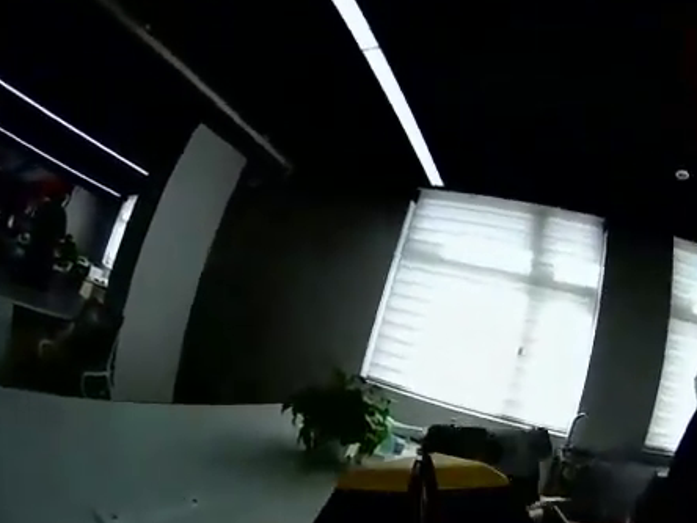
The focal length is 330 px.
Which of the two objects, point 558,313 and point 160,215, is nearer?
point 558,313

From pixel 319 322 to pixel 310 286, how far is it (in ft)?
1.219

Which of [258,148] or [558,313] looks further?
[258,148]

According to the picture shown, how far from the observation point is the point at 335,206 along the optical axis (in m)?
3.345

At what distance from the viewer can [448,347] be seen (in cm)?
243.7

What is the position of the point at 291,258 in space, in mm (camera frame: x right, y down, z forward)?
(-586, -40, 3353)

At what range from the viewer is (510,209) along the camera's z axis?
2561mm

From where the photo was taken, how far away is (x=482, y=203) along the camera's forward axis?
2.703m

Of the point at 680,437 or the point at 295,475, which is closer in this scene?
the point at 295,475

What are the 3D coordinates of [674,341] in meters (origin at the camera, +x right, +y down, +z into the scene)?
(2.455, 0.534, 1.547)

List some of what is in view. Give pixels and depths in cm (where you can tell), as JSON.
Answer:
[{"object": "pale worktop", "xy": [96, 470]}, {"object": "potted plant", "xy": [336, 415], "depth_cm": 105.3}]

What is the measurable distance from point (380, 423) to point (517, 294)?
1.728m

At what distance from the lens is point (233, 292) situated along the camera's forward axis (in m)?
3.559

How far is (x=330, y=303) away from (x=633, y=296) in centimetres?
258.1

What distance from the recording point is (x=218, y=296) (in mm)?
3647

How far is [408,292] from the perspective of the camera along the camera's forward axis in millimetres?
2749

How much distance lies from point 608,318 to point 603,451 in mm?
1026

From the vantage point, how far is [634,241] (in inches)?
75.57
